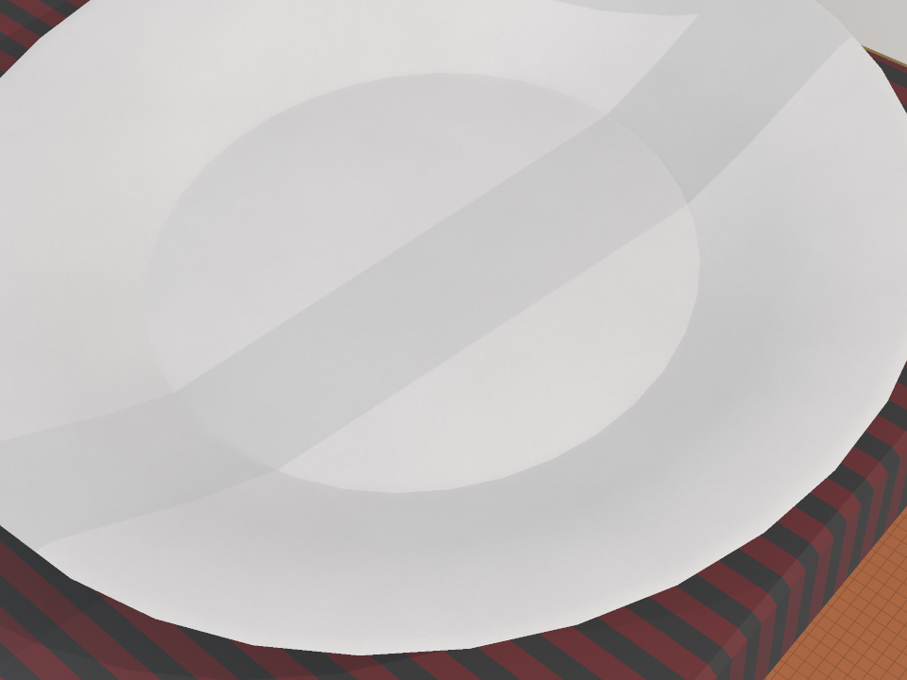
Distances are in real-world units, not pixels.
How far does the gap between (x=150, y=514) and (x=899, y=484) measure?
0.457 feet

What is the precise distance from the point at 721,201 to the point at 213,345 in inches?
4.19

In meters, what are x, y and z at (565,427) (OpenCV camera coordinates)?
(0.021, 0.016, 0.301)

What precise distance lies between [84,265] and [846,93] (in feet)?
0.519

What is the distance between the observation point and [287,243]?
0.337 meters

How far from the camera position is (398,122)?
357 millimetres

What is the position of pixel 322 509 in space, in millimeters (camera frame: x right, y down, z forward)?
(-23, 30, 291)

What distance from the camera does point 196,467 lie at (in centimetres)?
29.8

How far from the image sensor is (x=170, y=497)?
290mm

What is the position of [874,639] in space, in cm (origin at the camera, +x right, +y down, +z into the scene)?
(25.9, 18.5, 100.0)

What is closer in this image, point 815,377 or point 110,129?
point 815,377

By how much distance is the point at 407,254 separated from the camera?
1.089 feet

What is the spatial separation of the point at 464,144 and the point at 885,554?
76.0 centimetres

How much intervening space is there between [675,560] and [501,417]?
55mm

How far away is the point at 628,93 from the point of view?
353mm

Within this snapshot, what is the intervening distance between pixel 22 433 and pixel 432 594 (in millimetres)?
84

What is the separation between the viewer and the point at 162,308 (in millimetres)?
328

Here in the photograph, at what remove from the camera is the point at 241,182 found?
1.145 ft

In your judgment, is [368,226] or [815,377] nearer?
[815,377]

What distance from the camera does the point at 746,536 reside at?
262 millimetres

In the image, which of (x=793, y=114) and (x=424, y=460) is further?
(x=793, y=114)
